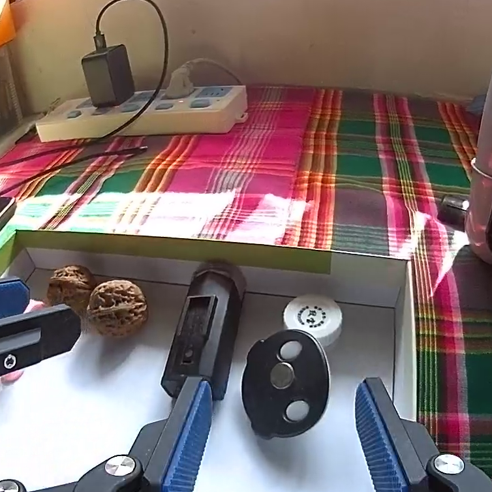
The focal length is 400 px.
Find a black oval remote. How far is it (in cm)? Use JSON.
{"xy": [288, 372], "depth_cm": 15.2}
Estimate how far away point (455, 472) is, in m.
0.074
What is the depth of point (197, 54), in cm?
42.9
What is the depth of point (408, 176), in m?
0.297
